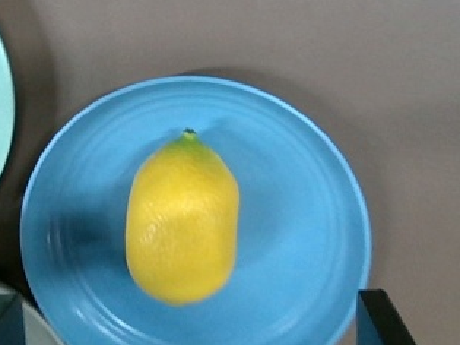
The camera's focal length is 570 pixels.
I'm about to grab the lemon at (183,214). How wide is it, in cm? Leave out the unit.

5.6

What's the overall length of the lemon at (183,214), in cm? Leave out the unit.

9.1

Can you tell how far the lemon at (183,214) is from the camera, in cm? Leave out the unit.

27.7

